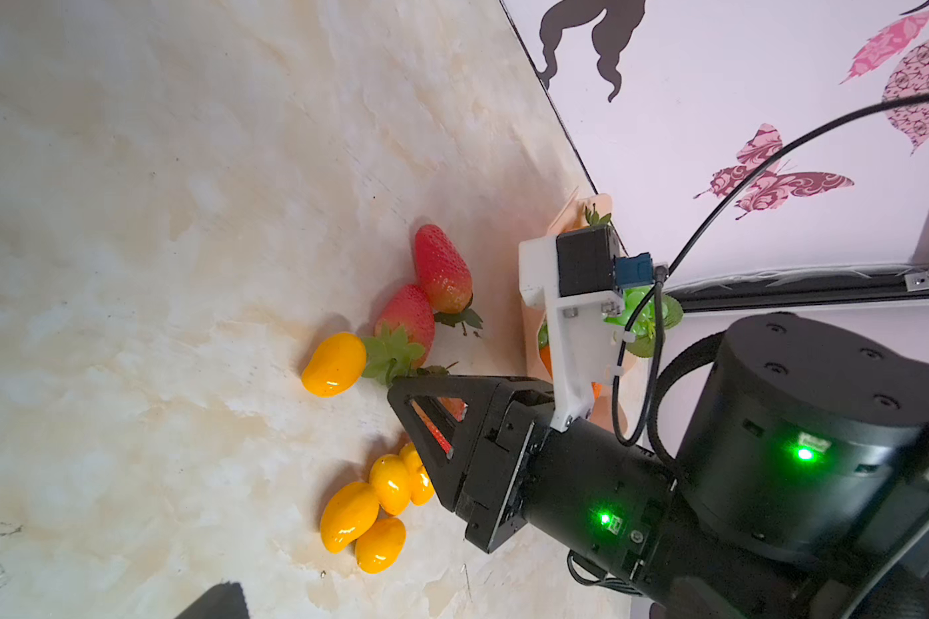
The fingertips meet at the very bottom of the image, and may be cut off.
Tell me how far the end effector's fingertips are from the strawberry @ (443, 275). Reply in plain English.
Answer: From the end effector fingertips to the strawberry @ (443, 275) it is 23.2 cm.
